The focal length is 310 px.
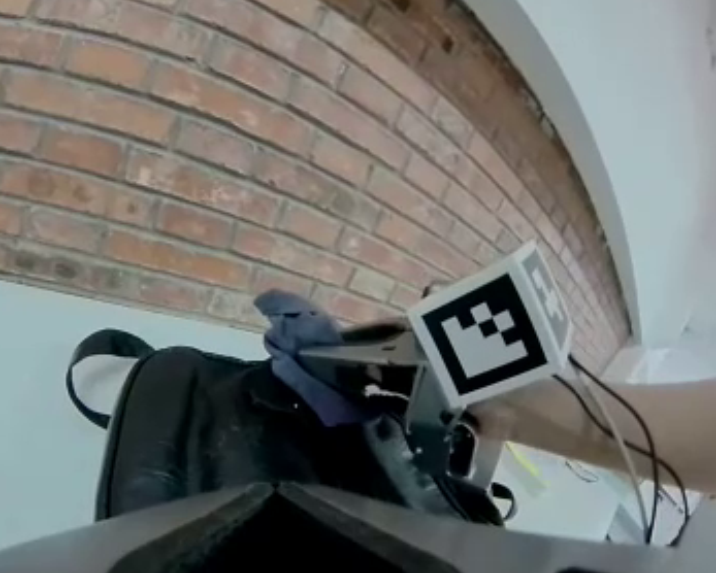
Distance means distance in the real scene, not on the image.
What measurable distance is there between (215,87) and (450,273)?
0.617 meters

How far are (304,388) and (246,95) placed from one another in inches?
15.70

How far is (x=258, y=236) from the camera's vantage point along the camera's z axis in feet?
1.581

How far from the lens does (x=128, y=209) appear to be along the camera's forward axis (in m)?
0.357

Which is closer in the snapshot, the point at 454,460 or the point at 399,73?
the point at 454,460

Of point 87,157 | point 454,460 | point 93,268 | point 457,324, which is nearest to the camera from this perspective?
point 457,324

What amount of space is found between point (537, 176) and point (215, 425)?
924 millimetres

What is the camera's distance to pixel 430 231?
675 millimetres

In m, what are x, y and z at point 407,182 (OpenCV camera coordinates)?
(0.096, -0.194, 0.595)

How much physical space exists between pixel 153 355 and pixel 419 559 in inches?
8.45

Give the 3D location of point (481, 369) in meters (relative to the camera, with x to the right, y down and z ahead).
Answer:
(0.068, 0.043, 0.166)

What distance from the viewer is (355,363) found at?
0.220 metres

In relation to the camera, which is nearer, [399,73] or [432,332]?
[432,332]

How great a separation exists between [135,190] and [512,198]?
80.7 centimetres

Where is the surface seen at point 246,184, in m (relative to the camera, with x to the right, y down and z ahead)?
(-0.159, -0.158, 0.440)

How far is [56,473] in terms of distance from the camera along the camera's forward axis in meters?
0.142

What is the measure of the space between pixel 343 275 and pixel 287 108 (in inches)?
12.05

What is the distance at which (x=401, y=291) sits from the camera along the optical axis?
70.5cm

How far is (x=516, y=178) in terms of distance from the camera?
0.756m

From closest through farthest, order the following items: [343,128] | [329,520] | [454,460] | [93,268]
[329,520] → [454,460] → [93,268] → [343,128]

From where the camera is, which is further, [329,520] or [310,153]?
[310,153]

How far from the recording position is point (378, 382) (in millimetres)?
218

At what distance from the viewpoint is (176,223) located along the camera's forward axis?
0.403m
